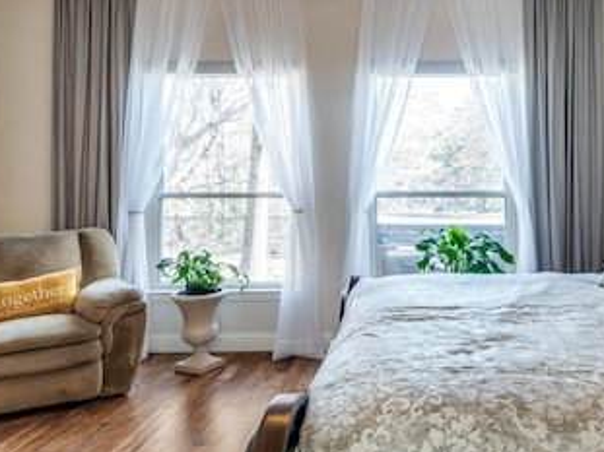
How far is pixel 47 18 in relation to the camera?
4.48m

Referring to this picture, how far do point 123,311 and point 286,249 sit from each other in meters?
1.21

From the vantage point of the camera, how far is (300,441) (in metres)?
1.34

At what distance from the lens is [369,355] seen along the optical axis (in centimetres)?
160

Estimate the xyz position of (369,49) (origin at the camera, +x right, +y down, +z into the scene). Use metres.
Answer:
(0.47, -1.21, 4.03)

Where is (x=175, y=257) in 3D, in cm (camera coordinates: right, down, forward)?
(-86, 21, 454)

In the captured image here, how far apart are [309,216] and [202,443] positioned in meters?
1.67

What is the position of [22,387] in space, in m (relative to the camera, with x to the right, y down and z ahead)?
(-1.36, 0.79, 3.39)

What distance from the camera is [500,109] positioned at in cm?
387

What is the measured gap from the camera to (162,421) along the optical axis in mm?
3271

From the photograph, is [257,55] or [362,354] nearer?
[362,354]

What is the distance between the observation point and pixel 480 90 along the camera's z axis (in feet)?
12.7

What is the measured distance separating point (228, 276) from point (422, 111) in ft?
5.91

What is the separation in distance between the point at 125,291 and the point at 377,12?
7.79ft

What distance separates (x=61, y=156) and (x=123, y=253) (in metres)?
0.79

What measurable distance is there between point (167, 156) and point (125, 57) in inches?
28.5

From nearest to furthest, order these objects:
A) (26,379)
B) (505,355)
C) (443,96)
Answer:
(505,355) < (26,379) < (443,96)

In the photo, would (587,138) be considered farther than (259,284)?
No

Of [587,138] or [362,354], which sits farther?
[587,138]

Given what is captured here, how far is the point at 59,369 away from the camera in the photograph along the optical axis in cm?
344

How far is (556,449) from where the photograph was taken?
1164 mm

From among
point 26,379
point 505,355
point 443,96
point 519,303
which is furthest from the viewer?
point 443,96

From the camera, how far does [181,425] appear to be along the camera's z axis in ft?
10.5
